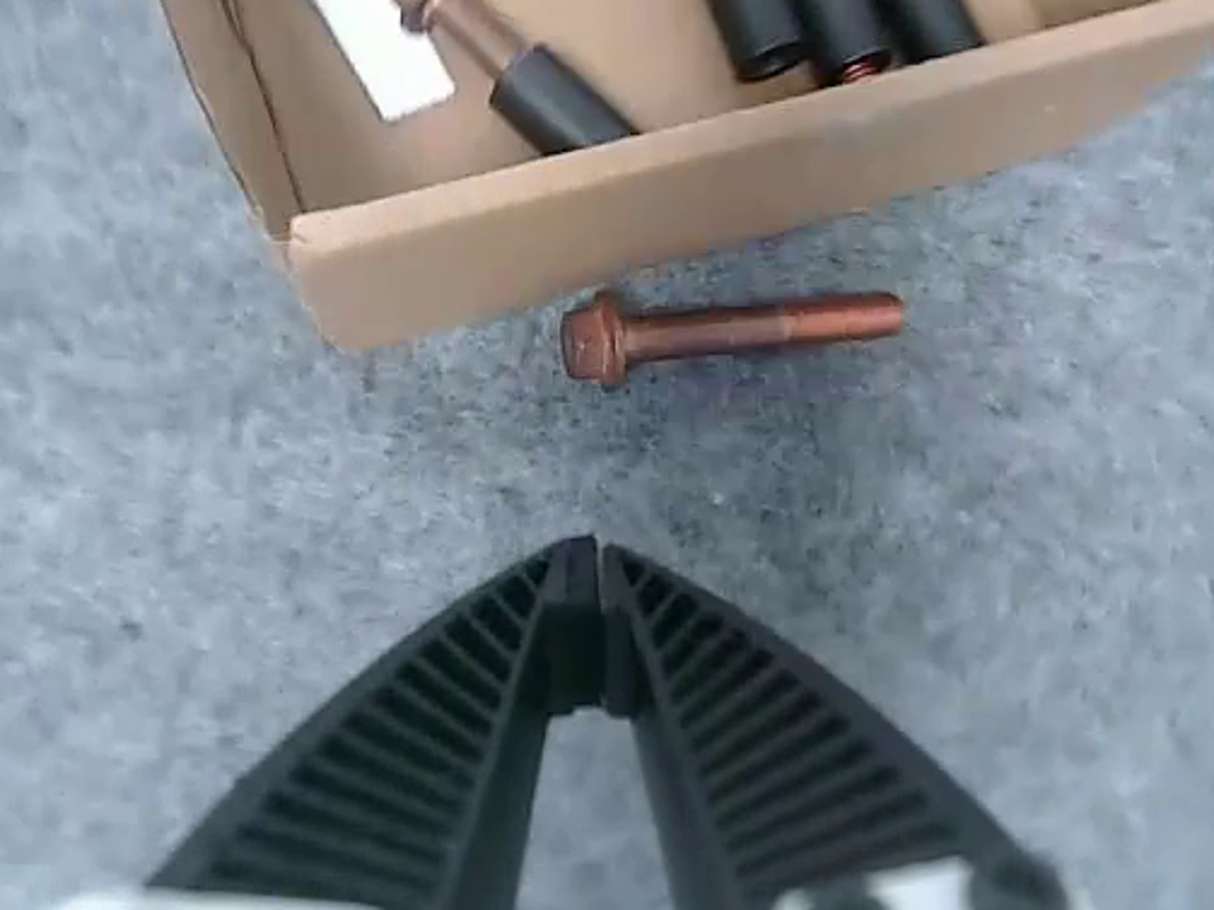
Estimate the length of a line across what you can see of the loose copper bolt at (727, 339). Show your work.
True span ~ 6.9 cm
Opposite edges: (561, 339), (872, 339)
Apparent span = 872 - 561 = 311 px
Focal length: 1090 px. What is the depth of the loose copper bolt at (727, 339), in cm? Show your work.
Depth = focal length * true span / apparent span = 1090 * 6.9 / 311 = 24.2 cm
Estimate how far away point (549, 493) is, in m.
0.224
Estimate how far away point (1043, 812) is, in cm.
23.3
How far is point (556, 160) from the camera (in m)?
0.168
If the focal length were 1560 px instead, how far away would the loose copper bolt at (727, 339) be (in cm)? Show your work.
Depth = focal length * true span / apparent span = 1560 * 6.9 / 311 = 34.6 cm
